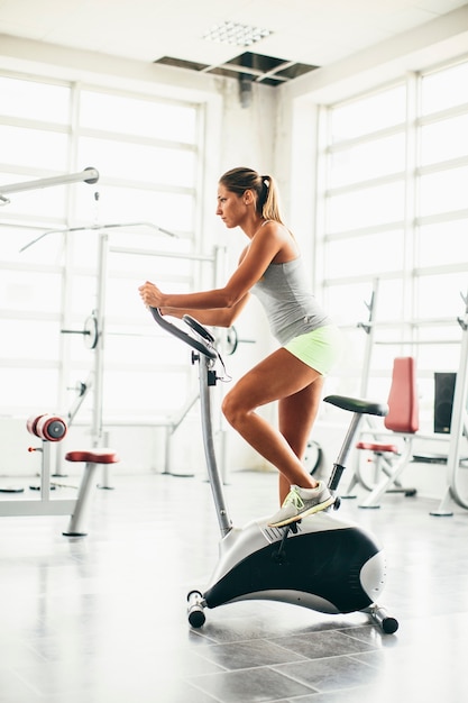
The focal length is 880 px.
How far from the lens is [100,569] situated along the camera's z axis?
3777 millimetres

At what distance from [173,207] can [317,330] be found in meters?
5.99

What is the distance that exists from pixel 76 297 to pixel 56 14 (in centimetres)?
249

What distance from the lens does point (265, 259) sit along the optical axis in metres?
2.96

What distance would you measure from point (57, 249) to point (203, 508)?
3.44 m

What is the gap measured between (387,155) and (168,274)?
2.37 meters

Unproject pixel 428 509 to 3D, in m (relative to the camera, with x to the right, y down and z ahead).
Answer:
(1.37, 1.11, 6.23)

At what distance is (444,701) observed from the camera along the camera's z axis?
225cm

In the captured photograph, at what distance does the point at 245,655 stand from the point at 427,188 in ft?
19.5

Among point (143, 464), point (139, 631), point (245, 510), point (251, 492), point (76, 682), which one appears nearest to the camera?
point (76, 682)

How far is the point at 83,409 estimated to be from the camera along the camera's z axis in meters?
8.12

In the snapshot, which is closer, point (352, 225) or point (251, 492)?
point (251, 492)

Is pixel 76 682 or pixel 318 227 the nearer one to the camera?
pixel 76 682

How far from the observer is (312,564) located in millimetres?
2953

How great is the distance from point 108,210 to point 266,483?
3.02m

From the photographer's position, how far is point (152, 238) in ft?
28.3

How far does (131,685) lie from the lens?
2.30 metres

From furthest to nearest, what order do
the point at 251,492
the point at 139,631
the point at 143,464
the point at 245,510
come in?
the point at 143,464 → the point at 251,492 → the point at 245,510 → the point at 139,631

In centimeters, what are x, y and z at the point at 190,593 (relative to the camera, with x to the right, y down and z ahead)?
(-15, 82, 302)

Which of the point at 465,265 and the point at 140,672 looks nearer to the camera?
the point at 140,672

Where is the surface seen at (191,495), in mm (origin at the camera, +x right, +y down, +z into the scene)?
(-313, 1060, 6504)

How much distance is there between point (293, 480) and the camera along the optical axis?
2.95 m

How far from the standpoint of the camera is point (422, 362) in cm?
767
